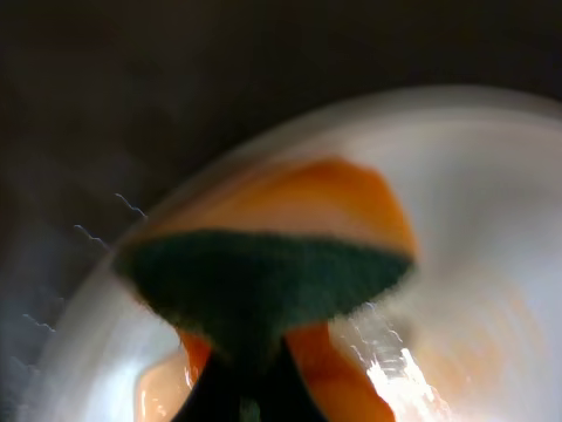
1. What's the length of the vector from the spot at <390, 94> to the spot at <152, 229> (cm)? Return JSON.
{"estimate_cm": 6.9}
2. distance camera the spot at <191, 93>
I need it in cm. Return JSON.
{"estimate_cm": 8.8}
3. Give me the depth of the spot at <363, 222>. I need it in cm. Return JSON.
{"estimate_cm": 10.5}
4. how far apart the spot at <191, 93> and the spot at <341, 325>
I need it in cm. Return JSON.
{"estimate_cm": 7.5}
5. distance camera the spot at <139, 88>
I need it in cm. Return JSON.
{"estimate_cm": 8.5}
